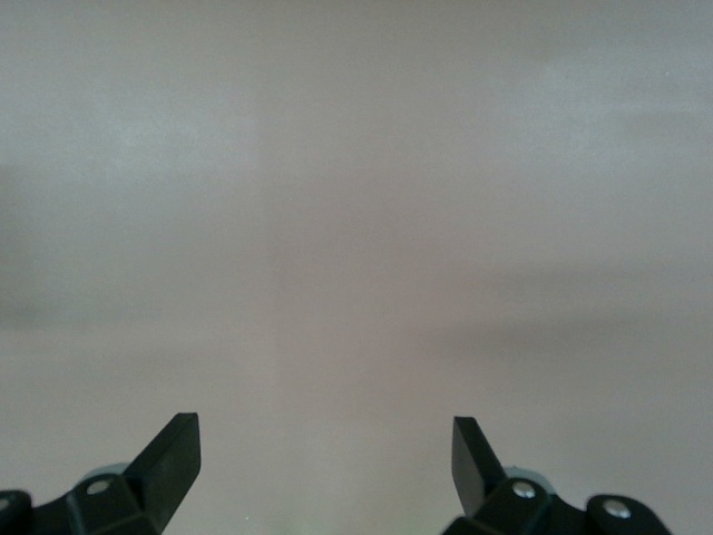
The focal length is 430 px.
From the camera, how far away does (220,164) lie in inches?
21.59

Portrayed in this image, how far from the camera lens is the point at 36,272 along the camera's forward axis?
1.873 ft

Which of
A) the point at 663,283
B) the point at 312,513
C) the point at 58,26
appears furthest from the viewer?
the point at 312,513

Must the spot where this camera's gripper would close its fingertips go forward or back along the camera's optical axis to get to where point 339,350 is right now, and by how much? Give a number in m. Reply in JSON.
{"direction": "forward", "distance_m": 0.428}

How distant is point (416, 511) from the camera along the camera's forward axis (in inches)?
25.01

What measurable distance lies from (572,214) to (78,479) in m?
0.787

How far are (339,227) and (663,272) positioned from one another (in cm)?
44.0

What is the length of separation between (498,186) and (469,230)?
0.066 meters

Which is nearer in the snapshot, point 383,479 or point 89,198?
point 89,198

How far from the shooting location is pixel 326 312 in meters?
0.583

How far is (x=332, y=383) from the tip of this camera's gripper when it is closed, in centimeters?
44.8

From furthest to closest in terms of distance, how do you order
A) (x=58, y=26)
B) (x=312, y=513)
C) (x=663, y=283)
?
1. (x=312, y=513)
2. (x=663, y=283)
3. (x=58, y=26)

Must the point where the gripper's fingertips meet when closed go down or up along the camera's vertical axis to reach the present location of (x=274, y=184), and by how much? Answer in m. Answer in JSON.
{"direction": "up", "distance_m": 0.168}

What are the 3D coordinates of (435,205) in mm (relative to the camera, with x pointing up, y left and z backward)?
(82, -98, -559)

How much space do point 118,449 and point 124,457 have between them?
0.014m

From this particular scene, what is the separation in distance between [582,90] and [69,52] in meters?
0.636

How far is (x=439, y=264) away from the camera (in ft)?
1.877

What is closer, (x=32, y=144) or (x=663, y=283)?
(x=32, y=144)

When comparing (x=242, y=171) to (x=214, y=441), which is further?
(x=214, y=441)

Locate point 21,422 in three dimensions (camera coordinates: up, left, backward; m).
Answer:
(-0.218, 0.480, -0.607)

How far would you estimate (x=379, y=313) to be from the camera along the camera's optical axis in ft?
1.914

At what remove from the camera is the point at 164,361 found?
1.946 feet

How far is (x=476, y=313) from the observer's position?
0.584m

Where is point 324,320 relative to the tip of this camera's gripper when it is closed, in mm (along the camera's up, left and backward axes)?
(-9, 36, -421)

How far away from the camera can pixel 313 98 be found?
21.07 inches

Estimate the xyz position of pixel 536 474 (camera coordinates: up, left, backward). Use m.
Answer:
(-0.299, -0.258, -0.624)

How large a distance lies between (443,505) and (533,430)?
17.2 centimetres
